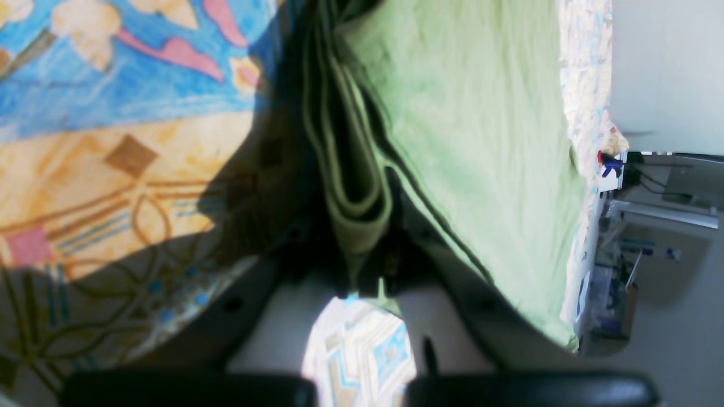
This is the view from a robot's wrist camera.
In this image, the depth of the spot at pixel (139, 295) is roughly 3.5 inches.
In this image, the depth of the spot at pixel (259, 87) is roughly 4.1 inches.
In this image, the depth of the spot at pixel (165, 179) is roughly 3.5 inches.
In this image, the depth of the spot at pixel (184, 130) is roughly 3.5 inches.
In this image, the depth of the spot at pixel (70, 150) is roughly 2.8 inches.
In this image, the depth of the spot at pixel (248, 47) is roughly 3.9 inches.
